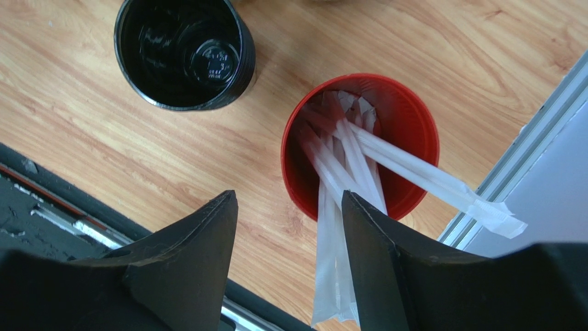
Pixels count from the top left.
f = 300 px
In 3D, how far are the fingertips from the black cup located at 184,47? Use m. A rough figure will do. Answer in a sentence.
The straight-line distance between the gripper tips and the black cup located at 184,47 is 0.20 m.
